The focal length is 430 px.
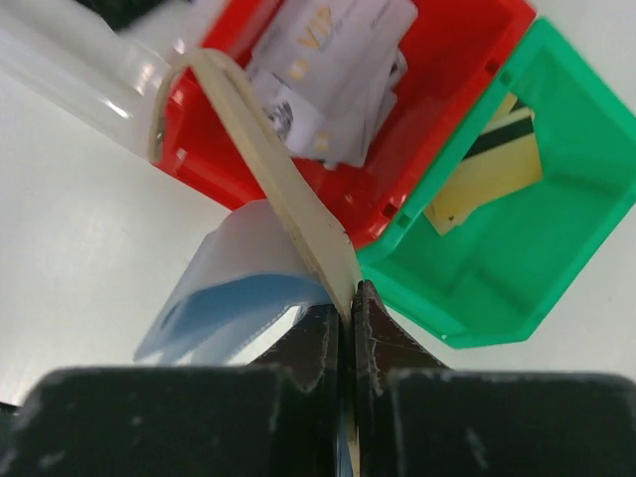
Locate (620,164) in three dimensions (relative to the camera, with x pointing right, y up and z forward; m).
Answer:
(0.184, 0.045, 0.245)

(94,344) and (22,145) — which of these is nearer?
(22,145)

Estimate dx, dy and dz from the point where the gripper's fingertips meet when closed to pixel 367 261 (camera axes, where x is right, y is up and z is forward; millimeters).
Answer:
(17, 4, 93)

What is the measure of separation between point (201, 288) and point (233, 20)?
0.417 ft

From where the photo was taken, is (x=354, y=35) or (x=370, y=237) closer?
(x=370, y=237)

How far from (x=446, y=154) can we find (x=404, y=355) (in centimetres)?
15.6

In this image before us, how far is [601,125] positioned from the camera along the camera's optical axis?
23.6 cm

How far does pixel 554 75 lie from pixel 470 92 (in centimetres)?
5.8

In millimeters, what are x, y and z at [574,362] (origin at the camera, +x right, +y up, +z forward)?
(231, -112, 366)

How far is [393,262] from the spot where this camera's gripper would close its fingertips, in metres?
0.163

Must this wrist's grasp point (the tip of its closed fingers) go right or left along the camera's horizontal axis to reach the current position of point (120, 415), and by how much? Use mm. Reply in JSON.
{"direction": "left", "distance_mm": 26}

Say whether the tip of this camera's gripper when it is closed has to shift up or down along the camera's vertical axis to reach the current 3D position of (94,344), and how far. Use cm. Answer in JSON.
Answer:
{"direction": "down", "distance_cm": 5.5}

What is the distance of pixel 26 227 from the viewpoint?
27.9 centimetres

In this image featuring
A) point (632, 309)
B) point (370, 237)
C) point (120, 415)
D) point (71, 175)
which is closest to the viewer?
point (120, 415)

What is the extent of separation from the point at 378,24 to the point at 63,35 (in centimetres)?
17.9

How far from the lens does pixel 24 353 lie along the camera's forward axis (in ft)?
0.988

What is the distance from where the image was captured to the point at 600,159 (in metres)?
0.256

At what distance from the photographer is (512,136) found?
288mm

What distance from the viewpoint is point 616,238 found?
336 mm

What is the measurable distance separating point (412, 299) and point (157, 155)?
17.5 cm

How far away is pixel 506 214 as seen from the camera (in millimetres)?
309

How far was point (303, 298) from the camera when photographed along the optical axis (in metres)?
0.117

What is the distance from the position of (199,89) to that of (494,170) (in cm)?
20.3

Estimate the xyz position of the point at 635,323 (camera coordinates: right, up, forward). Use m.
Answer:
(0.288, -0.077, 0.363)

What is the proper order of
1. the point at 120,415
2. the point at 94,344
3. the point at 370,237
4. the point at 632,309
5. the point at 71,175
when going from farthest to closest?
the point at 632,309, the point at 94,344, the point at 71,175, the point at 370,237, the point at 120,415

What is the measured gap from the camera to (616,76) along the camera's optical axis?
0.976 feet

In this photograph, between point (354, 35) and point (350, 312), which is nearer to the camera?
point (350, 312)
